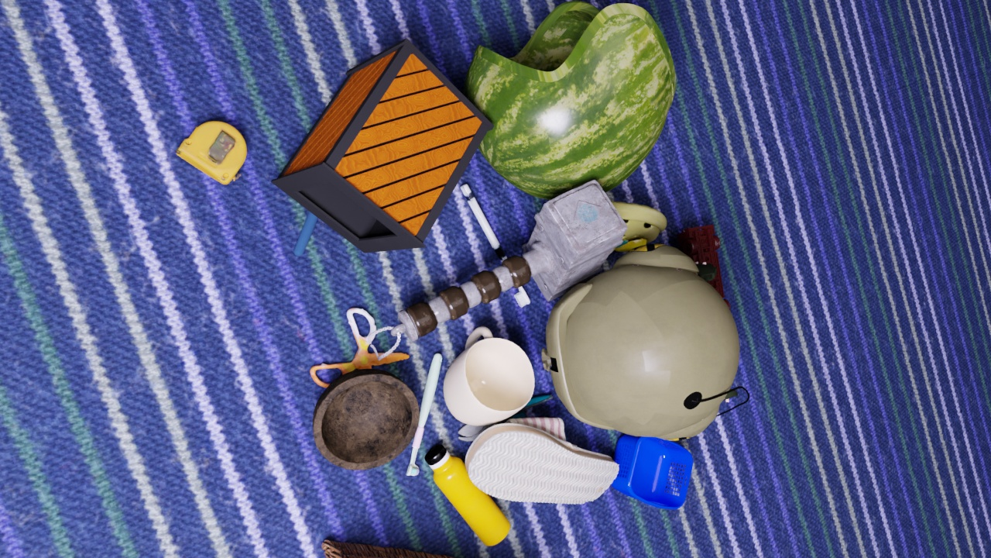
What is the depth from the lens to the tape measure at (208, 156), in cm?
78.3
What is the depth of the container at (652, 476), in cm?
104.0
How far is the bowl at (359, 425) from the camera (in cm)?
82.6
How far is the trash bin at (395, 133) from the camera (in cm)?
80.9
